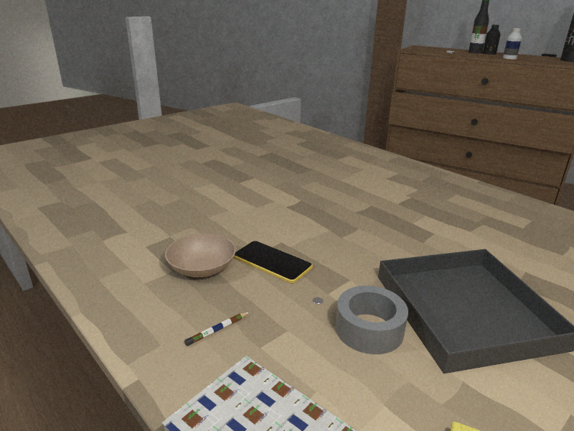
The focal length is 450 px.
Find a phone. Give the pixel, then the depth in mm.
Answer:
(273, 261), 911 mm

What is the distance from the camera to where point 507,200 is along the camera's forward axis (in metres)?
1.211

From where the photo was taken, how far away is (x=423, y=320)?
0.716 m

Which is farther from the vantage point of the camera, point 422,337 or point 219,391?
point 422,337

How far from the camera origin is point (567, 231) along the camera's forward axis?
1062 millimetres

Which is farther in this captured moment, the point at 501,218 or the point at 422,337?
the point at 501,218

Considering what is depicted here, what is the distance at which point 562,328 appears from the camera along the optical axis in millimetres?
731

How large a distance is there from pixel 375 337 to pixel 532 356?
0.813 ft

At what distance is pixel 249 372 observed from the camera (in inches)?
24.56

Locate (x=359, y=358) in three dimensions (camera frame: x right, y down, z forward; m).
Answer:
(0.111, 0.220, 0.693)

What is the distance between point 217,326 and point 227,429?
0.210 metres

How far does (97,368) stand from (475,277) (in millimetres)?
1188

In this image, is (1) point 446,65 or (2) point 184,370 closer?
(2) point 184,370

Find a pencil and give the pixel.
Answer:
(214, 329)

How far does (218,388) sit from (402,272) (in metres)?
0.445

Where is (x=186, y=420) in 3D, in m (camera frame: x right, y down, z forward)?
(-0.123, 0.252, 0.554)

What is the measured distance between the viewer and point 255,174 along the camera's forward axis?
133.3 centimetres

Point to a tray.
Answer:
(475, 310)

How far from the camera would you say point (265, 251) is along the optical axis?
0.944 meters

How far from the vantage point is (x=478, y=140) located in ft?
6.722
